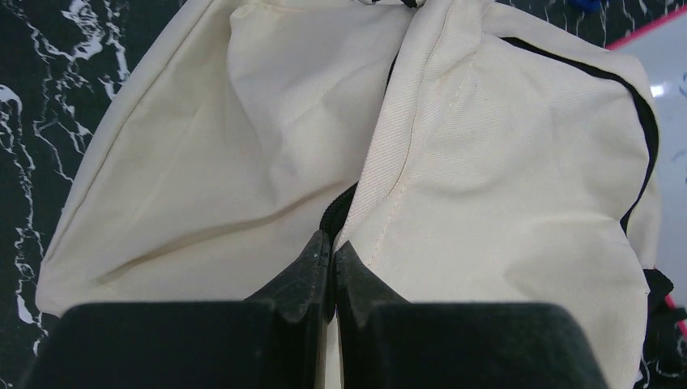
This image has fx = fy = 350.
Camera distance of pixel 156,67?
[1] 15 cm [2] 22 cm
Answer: 2
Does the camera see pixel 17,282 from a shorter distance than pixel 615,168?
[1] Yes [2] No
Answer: 2
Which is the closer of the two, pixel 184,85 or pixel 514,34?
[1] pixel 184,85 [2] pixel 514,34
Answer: 2
